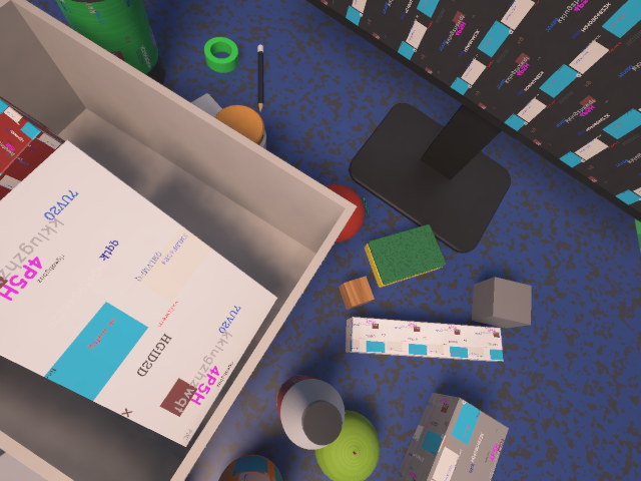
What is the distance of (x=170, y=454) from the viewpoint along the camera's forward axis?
0.410 metres

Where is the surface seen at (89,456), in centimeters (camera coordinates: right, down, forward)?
(-18.5, 17.3, 30.2)

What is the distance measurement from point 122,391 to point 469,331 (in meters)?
0.384

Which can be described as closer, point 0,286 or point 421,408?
point 0,286

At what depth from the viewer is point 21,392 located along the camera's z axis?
0.334 m

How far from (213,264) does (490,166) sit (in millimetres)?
454

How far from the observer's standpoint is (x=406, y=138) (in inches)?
22.77

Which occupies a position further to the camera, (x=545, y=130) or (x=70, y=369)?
(x=545, y=130)

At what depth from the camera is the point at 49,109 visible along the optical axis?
47.3 centimetres

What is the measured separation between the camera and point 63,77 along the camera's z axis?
46.5 cm

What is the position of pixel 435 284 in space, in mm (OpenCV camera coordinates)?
(160, 61, 524)

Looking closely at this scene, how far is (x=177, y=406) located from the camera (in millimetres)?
319

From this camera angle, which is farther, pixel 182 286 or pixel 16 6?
pixel 16 6

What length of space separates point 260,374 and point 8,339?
0.845 ft

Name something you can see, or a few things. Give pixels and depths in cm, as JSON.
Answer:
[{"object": "block", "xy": [356, 293], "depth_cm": 47.1}, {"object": "cube", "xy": [502, 303], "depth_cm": 47.5}, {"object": "monitor", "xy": [510, 85], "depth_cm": 38.4}, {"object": "sponge", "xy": [404, 255], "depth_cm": 50.2}]

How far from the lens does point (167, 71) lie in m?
0.564

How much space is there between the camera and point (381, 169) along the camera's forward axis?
0.555 metres

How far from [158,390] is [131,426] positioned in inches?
5.96
